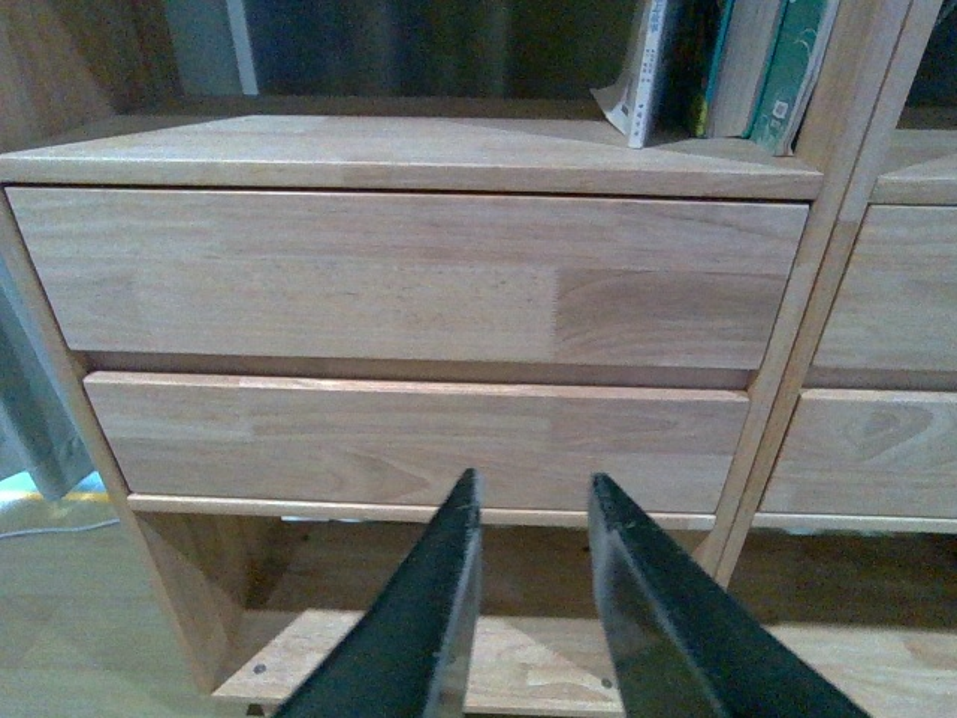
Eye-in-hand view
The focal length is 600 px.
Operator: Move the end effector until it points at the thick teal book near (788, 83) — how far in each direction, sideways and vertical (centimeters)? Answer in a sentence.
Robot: Move 20.7 cm to the right and 3.5 cm up to align with the thick teal book near (788, 83).
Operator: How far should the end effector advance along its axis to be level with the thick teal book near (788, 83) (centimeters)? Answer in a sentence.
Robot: It's 37.1 cm.
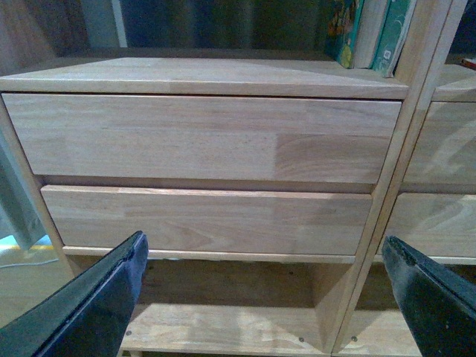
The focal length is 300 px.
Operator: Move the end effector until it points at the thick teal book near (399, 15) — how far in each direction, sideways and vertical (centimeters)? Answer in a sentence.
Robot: Move 20.7 cm to the right and 6.6 cm up to align with the thick teal book near (399, 15).
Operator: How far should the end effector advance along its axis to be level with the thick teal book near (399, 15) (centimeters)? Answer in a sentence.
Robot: It's 37.0 cm.
